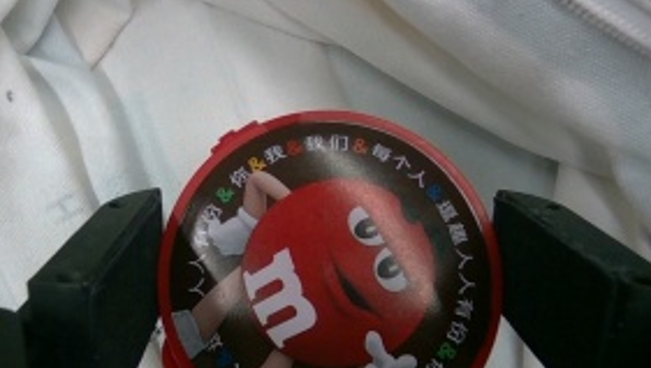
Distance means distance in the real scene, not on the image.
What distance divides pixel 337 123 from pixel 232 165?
0.02 m

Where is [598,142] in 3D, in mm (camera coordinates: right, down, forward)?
(70, -11, 135)

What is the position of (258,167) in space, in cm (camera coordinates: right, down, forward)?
(-1.3, -0.3, 9.6)

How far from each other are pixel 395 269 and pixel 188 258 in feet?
0.12

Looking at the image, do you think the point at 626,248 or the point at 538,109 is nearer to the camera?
the point at 626,248

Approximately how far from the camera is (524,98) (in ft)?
0.42

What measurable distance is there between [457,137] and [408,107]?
0.02 meters

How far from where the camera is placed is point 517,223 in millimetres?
87

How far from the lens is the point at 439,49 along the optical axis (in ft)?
0.48

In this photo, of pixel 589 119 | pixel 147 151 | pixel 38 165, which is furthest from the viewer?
pixel 147 151

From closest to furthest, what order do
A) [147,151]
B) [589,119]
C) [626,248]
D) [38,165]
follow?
[626,248] → [589,119] → [38,165] → [147,151]

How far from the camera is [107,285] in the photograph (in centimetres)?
6.5

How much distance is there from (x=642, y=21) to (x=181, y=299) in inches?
4.05

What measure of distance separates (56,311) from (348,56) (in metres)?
0.14

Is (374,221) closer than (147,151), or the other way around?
(374,221)

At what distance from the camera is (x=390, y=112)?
17.8cm

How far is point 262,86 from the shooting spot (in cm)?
17.8

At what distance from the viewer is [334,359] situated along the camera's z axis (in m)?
0.09

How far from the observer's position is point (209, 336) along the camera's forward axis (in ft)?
0.29

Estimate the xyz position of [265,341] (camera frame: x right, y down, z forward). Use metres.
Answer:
(-0.011, 0.028, 0.088)

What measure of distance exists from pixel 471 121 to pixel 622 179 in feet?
0.15

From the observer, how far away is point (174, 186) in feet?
0.55

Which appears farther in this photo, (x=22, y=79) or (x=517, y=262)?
(x=22, y=79)
